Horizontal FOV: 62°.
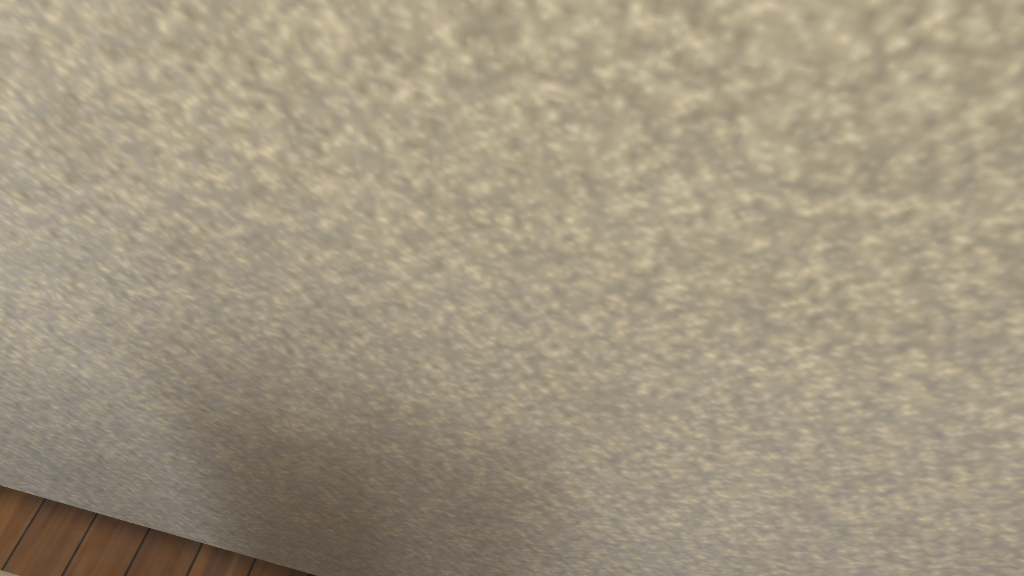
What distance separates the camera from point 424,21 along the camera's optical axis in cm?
55.2

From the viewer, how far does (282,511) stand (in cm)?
138.0

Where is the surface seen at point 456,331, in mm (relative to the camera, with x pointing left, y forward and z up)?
(54, 832, -42)

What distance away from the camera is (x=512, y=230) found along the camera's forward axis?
0.693 metres

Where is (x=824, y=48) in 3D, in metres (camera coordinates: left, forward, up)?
(-0.181, 0.497, 0.139)

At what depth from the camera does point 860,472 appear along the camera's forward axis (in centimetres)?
85.5

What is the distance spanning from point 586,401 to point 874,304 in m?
0.315

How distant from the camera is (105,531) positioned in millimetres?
1675

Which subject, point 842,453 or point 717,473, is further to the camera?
point 717,473

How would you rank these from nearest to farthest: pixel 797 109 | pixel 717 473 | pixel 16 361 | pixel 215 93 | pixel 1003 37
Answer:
1. pixel 1003 37
2. pixel 797 109
3. pixel 215 93
4. pixel 717 473
5. pixel 16 361

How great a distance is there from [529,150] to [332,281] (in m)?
0.285

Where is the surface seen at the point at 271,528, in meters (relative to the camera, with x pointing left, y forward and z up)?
(0.410, 1.464, -0.410)

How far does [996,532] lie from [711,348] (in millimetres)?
401

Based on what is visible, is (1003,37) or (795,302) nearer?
(1003,37)

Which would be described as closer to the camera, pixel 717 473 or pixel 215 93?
pixel 215 93

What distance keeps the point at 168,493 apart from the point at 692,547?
885 mm

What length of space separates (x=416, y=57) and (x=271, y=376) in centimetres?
54.8

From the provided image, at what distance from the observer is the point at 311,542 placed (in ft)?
4.825

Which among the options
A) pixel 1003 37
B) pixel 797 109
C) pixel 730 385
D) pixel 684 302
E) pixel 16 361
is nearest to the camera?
pixel 1003 37

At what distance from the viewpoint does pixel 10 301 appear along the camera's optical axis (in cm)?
102.0

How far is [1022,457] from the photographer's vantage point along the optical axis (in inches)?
30.22

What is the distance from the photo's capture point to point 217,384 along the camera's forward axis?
3.482 feet

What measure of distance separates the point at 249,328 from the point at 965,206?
69.4 centimetres
